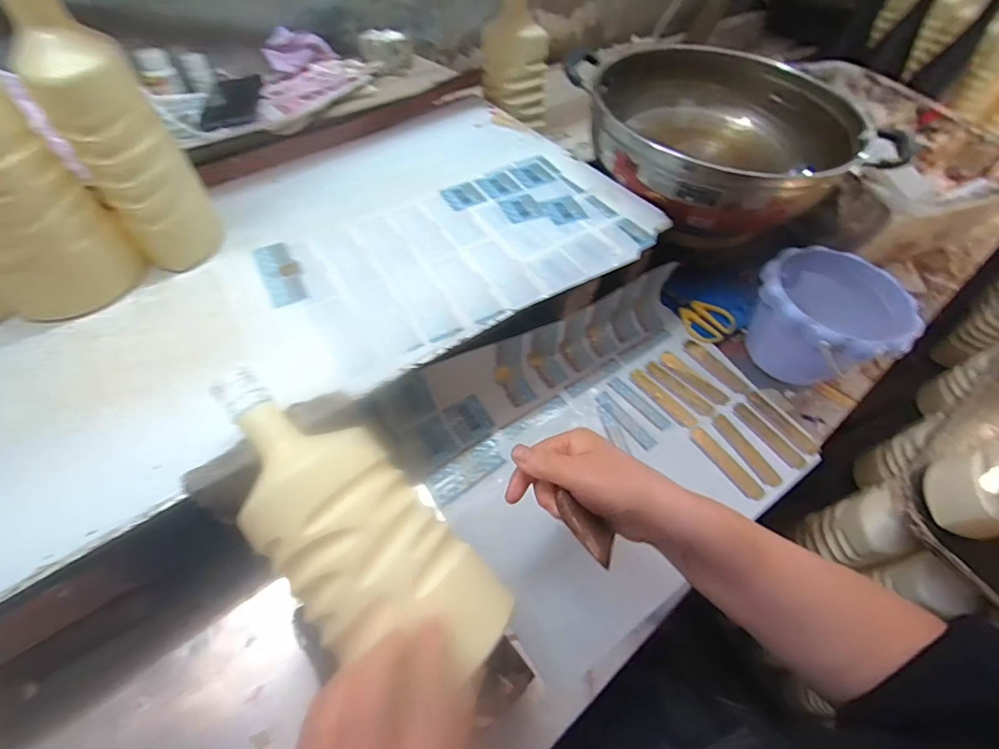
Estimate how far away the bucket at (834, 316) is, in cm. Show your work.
Endpoints: (747, 326), (925, 326)
Actual size: about 21.3 cm
Apparent size = 925 - 747 = 178 px
Focal length: about 440 px
Depth = focal length * actual size / apparent size = 440 * 21.3 / 178 = 52.7 cm
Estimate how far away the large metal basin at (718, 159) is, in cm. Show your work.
Endpoints: (592, 146), (915, 146)
Actual size: about 43.2 cm
Apparent size = 915 - 592 = 323 px
Depth = focal length * actual size / apparent size = 440 * 43.2 / 323 = 58.8 cm
